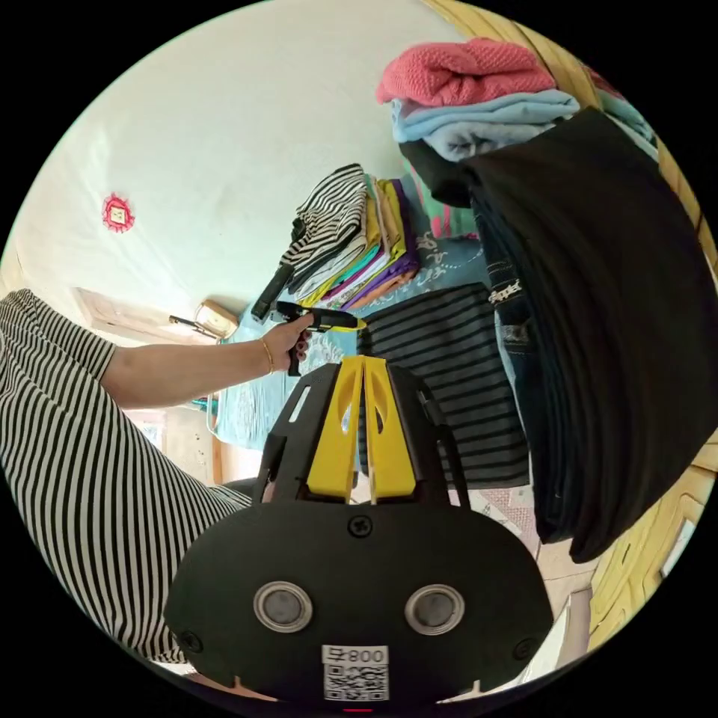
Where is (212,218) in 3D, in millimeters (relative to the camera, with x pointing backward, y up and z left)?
(-749, 741, 758)

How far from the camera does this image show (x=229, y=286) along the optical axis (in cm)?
131.9

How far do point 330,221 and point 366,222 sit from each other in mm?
171

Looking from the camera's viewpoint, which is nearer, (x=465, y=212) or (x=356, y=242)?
(x=465, y=212)

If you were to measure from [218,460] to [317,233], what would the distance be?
174.50 inches

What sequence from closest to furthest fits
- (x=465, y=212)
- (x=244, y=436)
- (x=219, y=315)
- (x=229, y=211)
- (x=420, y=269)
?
(x=465, y=212) → (x=420, y=269) → (x=229, y=211) → (x=244, y=436) → (x=219, y=315)

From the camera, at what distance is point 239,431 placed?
1.239 m

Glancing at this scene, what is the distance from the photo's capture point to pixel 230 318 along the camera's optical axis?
5.137 feet

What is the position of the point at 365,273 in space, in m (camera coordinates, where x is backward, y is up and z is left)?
(-0.554, 0.254, -0.011)

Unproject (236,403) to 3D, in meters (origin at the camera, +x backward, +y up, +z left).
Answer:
(-1.347, -0.284, 0.904)

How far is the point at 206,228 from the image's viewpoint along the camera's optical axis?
793 millimetres

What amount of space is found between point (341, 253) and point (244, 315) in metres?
1.405

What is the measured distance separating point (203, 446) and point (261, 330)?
3551mm

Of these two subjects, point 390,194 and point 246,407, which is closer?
point 390,194

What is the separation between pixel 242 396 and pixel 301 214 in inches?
46.06

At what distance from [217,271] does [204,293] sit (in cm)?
34.8

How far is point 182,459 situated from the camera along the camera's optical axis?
273.5cm

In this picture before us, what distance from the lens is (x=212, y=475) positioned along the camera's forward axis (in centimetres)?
308.4

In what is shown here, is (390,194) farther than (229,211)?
No

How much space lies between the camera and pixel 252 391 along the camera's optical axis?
1.193 meters

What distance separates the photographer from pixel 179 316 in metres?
1.577

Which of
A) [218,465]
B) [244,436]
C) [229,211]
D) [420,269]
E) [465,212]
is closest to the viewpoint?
[465,212]

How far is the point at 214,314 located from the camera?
149.6 centimetres
